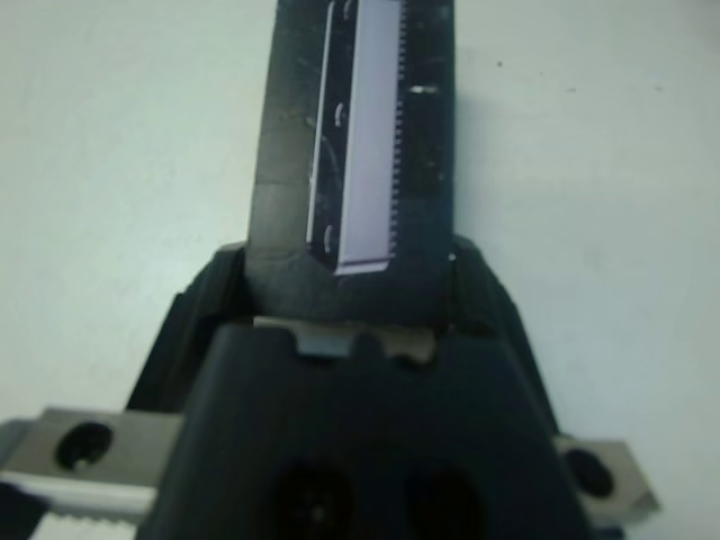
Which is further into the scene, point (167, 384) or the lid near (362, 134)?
I think the lid near (362, 134).
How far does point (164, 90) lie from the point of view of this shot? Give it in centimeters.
Approximately 15.9 cm.
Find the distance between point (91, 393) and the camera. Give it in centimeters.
Close to 10.8 cm.
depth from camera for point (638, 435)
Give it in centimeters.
Point (638, 435) sits about 8.9 cm away.
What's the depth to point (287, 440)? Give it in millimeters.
About 43 mm from the camera.
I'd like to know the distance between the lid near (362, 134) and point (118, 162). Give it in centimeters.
Around 11.4 cm.
